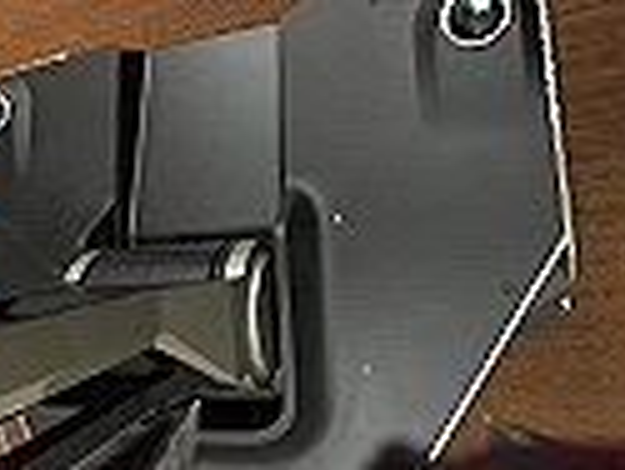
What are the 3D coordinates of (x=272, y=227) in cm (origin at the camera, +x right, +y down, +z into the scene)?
(-4.0, -0.7, 44.3)

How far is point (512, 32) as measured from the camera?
1.296ft

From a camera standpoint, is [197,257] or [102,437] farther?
[197,257]

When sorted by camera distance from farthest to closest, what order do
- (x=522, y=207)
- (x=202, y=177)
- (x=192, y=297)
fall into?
(x=202, y=177) > (x=522, y=207) > (x=192, y=297)

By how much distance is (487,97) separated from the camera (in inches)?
15.56

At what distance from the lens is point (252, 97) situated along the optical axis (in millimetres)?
481

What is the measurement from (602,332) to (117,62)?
0.655 meters

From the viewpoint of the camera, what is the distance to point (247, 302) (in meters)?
0.332

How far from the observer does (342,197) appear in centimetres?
40.9

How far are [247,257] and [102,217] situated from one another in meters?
0.216

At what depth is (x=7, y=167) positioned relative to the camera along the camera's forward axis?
1.658ft

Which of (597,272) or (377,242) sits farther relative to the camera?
(597,272)

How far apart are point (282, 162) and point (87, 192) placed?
0.222 meters

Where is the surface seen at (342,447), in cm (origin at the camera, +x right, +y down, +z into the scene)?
(2.4, 17.6, 37.7)

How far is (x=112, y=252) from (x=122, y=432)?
18.4 cm

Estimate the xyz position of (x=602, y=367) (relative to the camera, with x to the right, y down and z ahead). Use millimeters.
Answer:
(351, 162, 588)

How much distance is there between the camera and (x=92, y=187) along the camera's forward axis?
1.546 ft

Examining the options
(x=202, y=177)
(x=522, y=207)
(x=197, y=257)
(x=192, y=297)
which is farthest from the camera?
(x=202, y=177)

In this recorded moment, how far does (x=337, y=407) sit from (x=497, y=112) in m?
0.280

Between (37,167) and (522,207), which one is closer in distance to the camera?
(522,207)

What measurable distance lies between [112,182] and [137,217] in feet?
0.149

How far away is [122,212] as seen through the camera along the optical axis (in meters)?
0.467

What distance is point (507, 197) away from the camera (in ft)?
1.263
